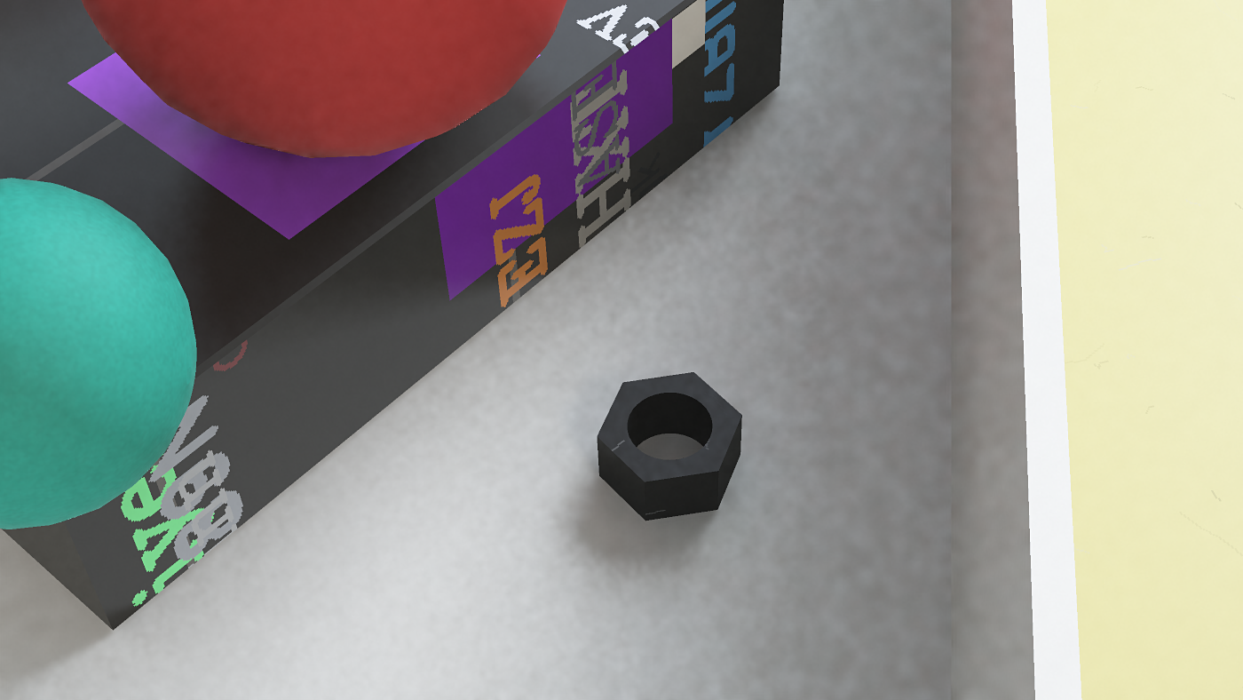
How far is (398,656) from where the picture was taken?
0.858ft

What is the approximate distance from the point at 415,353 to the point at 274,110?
2.37 inches

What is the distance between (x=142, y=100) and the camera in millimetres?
286

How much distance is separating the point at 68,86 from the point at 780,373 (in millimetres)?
122

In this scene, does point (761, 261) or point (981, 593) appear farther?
point (761, 261)

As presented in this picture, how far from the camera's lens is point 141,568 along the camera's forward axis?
10.33 inches

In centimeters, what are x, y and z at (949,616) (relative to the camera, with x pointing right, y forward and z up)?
(4.7, 26.3, -3.8)

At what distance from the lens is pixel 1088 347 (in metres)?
0.299

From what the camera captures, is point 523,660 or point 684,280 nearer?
point 523,660

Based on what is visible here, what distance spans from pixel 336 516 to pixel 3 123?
0.080 meters

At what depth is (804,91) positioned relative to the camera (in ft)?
1.105

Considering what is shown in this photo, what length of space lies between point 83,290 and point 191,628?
0.243 feet

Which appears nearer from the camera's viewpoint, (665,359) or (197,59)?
(197,59)

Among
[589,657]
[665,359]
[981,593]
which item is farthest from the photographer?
[665,359]

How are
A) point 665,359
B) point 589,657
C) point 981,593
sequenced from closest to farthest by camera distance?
point 981,593, point 589,657, point 665,359

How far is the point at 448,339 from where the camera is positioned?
294 mm

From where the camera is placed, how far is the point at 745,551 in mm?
272

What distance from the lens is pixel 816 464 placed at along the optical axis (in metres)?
0.282

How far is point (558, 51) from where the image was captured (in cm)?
29.1

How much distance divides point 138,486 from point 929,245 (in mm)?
138

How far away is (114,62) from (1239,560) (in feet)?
0.625

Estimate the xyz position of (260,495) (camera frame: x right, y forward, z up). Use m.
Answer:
(-0.055, 0.276, -0.022)

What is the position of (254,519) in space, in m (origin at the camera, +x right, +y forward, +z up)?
(-0.056, 0.278, -0.026)
